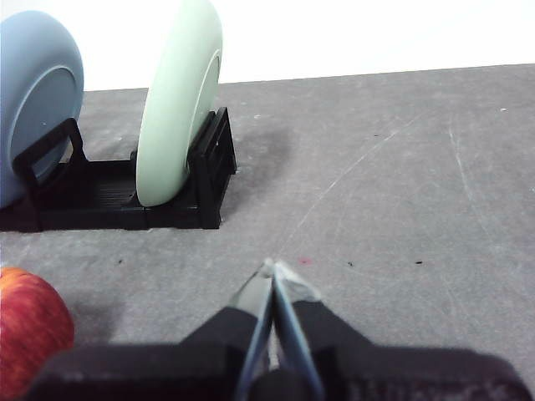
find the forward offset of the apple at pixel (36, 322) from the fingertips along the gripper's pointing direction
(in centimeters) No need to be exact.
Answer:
Depth-wise, along the approach, the apple at pixel (36, 322) lies in front of the fingers by 6 centimeters.
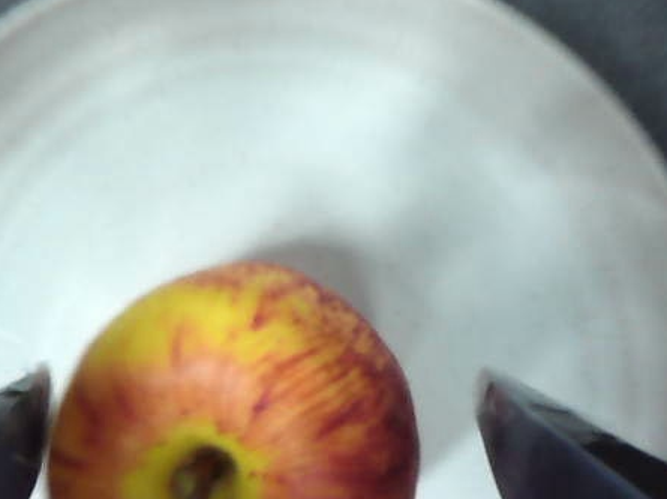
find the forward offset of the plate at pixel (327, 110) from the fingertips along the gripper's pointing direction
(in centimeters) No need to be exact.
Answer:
Depth-wise, along the approach, the plate at pixel (327, 110) lies in front of the fingers by 6 centimeters.
